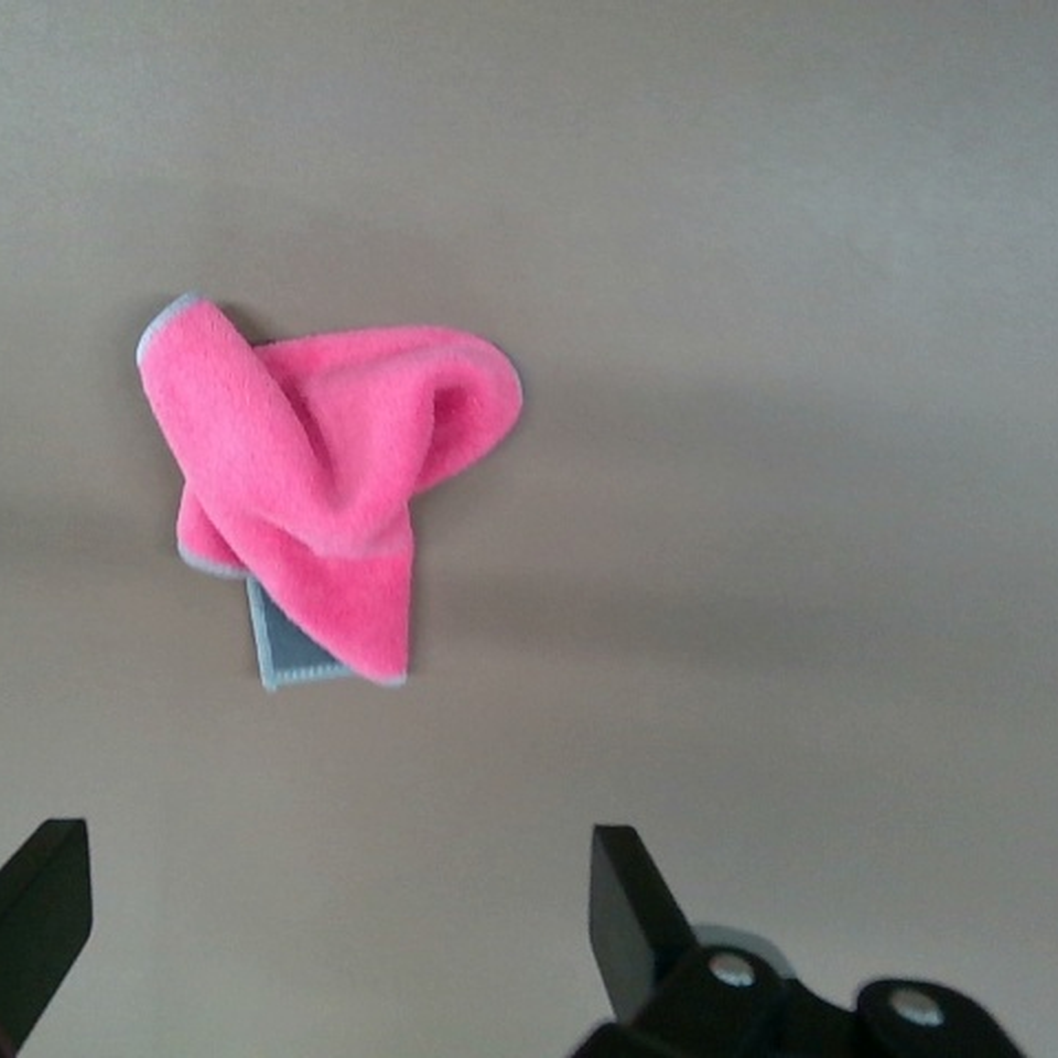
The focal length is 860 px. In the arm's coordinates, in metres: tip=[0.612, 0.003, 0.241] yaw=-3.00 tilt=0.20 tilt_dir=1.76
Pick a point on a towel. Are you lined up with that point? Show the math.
Towel: at (322, 486)
Spot straight below the gripper: (367, 545)
Error right in the image ≈ -0.017 m
Error up in the image ≈ 0.023 m
Image right, in the arm's axes = (cos(yaw), sin(yaw)) = (cos(-3.00), sin(-3.00)) = (-0.990, -0.141)
Image up, in the arm's axes = (-sin(yaw), cos(yaw)) = (0.141, -0.990)
Move = error right × image right + error up × image up = -0.017 × (-0.990, -0.141) + 0.023 × (0.141, -0.990) = (0.020, -0.020) m
Target = tip + move = (0.612, 0.003) + (0.020, -0.020) = (0.632, -0.017) m
Distance to move = √(0.020² + (-0.020)²) = 0.028 m
Lined up (within 0.02 m)? 0.028 ≥ 0.02, so no
